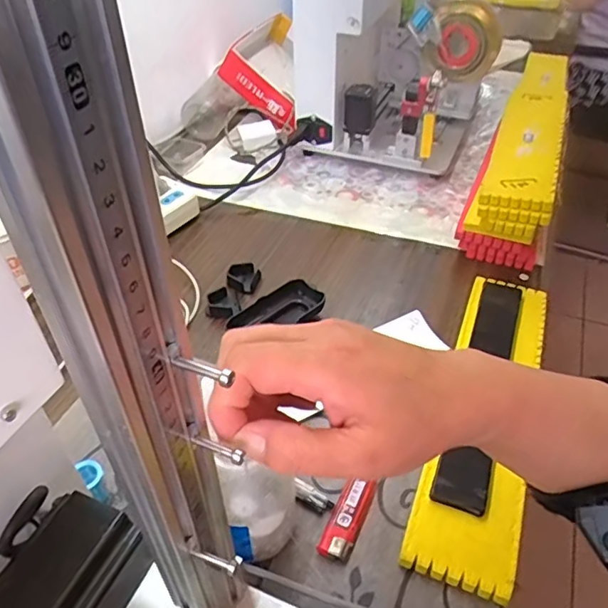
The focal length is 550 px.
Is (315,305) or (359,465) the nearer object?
(359,465)

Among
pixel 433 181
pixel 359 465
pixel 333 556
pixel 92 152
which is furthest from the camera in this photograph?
pixel 433 181

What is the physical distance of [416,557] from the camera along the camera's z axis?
0.406 metres

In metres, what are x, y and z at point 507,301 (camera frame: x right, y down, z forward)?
(0.224, -0.003, 0.605)

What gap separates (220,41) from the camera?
3.308 feet

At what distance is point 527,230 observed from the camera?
634mm

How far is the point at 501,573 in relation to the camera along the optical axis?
1.294ft

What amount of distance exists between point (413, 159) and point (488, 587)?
59.3 centimetres

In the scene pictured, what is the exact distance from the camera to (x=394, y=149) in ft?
2.718

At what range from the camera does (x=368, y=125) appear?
0.818 metres

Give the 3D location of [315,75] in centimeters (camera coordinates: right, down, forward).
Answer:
(1.7, -33.5, 80.1)

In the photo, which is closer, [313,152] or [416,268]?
[416,268]

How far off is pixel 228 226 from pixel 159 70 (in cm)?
32.1

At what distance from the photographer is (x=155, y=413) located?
202 millimetres

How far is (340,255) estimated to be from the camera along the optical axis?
0.688m

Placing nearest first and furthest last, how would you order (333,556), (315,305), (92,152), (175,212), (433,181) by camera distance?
1. (92,152)
2. (333,556)
3. (315,305)
4. (175,212)
5. (433,181)

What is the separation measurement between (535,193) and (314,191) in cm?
31.3

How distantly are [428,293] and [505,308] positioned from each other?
8.9 centimetres

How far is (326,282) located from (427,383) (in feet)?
1.317

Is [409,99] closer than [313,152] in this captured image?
Yes

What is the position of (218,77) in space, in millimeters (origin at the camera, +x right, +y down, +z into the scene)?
(-148, -390, 943)

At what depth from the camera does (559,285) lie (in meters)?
1.530

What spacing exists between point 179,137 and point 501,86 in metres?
0.626
